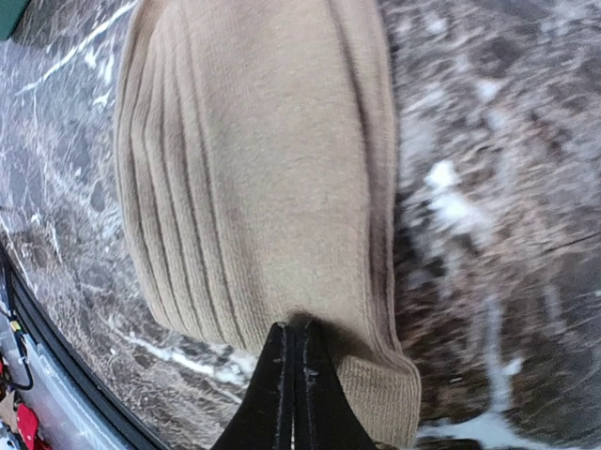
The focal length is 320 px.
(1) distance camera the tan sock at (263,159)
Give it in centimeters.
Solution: About 9.0 centimetres.
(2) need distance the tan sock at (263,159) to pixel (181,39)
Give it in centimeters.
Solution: About 6.0 centimetres.
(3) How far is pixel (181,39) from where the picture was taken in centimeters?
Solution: About 10.0 centimetres.
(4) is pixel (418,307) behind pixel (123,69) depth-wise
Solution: No.
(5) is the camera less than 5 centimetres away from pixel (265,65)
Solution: No.
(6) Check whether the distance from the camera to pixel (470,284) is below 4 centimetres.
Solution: No.
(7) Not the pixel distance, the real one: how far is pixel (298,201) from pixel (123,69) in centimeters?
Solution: About 10.6 centimetres.
